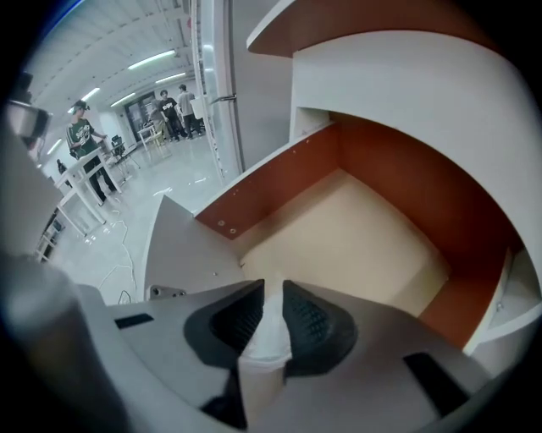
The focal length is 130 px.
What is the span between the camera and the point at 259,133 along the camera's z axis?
0.457 m

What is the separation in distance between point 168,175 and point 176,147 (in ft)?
4.546

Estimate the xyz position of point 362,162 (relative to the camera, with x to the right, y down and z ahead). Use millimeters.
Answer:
(150, -91, 180)

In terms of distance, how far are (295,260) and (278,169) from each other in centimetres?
15.0

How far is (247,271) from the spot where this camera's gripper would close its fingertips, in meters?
0.138

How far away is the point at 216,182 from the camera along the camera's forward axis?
1.309 metres

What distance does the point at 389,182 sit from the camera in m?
0.148

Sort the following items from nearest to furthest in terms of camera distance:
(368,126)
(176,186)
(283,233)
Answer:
1. (368,126)
2. (283,233)
3. (176,186)

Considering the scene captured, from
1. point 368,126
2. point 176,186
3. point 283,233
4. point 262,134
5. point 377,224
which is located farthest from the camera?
point 176,186

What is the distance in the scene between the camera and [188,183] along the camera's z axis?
1372mm

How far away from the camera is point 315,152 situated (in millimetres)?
198

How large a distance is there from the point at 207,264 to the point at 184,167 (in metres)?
2.098

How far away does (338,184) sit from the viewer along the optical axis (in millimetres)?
225

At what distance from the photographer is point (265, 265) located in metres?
0.218

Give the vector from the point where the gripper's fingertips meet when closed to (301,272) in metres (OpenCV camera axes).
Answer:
(0.053, 0.035, 0.082)

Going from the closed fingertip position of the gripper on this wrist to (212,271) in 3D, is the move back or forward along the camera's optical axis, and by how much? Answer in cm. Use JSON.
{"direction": "forward", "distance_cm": 5.9}

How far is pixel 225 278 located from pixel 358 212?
0.239m

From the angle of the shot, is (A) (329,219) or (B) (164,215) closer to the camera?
(B) (164,215)

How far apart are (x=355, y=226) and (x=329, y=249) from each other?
5.7 centimetres

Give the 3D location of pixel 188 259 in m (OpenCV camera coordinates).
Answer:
(-0.106, 0.053, 0.139)

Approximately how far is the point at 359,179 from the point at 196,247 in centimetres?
29.7

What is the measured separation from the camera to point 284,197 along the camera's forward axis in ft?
0.790

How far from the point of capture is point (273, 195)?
228mm

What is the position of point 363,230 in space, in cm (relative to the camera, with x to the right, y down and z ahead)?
(14.1, 2.1, 17.3)

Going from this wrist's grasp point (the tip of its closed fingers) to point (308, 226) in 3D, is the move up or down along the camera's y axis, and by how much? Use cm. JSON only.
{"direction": "up", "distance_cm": 3.7}

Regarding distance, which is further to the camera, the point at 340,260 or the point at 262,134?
the point at 262,134

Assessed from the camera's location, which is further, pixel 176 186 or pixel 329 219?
pixel 176 186
